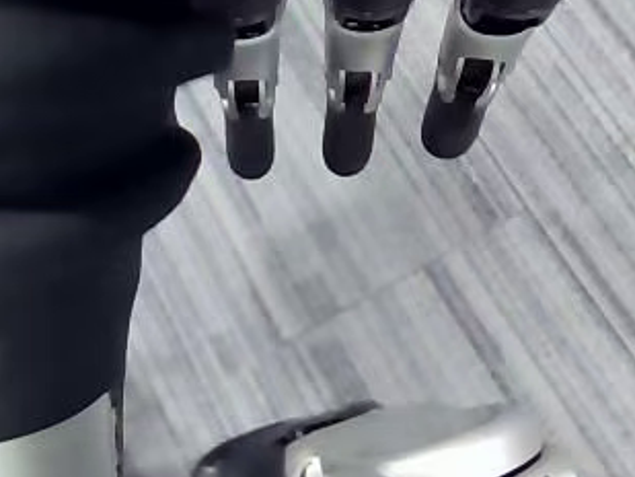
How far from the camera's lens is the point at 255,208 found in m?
0.586

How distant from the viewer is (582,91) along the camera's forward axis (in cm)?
58.7

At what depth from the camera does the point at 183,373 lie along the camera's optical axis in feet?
1.798

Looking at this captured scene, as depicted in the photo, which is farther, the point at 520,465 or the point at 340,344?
the point at 340,344

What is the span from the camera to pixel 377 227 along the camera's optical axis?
570 millimetres

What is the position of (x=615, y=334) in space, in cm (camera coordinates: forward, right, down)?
(52.8, 24.3, 8.0)

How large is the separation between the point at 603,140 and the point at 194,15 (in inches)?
23.00

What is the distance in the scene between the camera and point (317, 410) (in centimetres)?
52.9

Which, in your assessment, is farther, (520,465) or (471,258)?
(471,258)

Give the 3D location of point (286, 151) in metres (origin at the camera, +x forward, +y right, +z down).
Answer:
(0.598, -0.030, -0.082)

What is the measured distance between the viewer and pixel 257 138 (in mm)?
151

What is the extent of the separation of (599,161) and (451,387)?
0.234 metres

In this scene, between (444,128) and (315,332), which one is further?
(315,332)

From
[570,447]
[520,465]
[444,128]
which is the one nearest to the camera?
[444,128]

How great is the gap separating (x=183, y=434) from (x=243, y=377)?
75 millimetres

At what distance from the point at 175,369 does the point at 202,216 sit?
0.147m

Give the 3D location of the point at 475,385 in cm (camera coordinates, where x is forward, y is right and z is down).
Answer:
(52.5, 13.2, 12.4)

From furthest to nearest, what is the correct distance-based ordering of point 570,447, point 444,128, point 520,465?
point 570,447, point 520,465, point 444,128

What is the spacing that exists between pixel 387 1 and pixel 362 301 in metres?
0.430

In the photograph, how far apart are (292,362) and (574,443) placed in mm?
238

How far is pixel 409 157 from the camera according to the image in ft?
1.922

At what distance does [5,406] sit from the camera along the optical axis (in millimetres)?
81

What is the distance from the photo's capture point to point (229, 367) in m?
0.546
